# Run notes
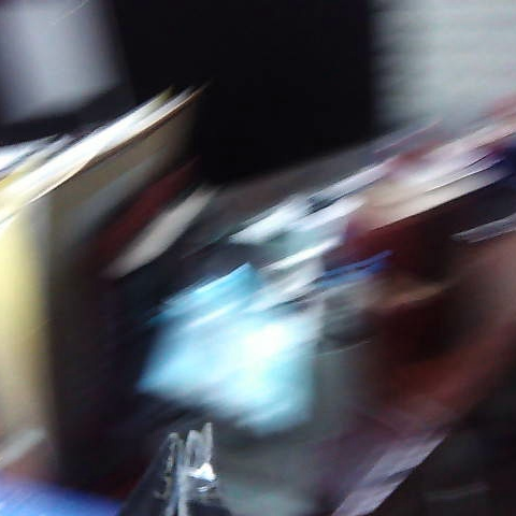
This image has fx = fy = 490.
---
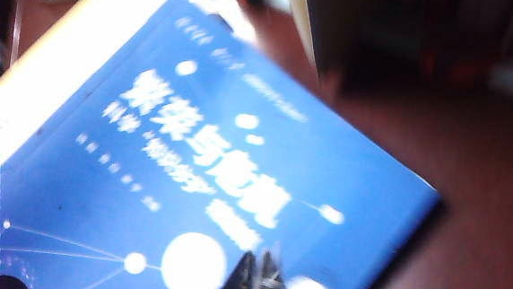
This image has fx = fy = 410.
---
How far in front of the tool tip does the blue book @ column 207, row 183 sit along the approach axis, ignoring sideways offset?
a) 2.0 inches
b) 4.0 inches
b
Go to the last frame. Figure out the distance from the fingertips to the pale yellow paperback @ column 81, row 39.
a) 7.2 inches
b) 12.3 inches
b
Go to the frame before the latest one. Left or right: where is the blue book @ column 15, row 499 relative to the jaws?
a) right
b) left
b
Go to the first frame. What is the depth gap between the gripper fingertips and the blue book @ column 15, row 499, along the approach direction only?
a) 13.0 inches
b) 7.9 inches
b
